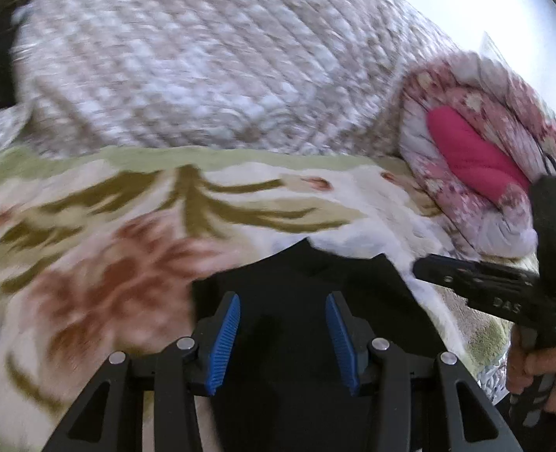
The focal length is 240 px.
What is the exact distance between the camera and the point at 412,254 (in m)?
0.30

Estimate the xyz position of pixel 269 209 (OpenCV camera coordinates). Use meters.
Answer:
(-0.010, -0.021, 0.301)

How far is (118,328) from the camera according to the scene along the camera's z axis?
0.480ft

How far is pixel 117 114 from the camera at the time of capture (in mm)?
310

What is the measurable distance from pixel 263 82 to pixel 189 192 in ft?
0.80

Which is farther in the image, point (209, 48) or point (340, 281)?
point (209, 48)

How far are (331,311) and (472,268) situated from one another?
162 millimetres

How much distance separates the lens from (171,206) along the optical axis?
26.7cm

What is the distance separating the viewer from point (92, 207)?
229 millimetres

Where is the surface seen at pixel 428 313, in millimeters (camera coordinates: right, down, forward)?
(170, 97, 217)

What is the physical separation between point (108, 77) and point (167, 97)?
12.6 centimetres

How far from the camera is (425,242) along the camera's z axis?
300mm

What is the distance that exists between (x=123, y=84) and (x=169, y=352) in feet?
1.40

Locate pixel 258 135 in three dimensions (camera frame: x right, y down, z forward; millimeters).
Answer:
(-37, -171, 425)

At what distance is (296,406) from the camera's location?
0.13m

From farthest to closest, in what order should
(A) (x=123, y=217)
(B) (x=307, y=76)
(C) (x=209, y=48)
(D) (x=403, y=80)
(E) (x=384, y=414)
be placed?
(D) (x=403, y=80), (B) (x=307, y=76), (C) (x=209, y=48), (A) (x=123, y=217), (E) (x=384, y=414)

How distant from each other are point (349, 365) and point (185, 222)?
0.24 meters

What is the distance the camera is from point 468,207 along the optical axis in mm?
362

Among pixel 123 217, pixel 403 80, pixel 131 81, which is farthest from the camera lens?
pixel 403 80

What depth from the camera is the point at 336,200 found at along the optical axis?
1.112 feet

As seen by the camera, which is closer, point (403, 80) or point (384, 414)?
point (384, 414)

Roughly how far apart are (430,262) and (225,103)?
1.266 ft
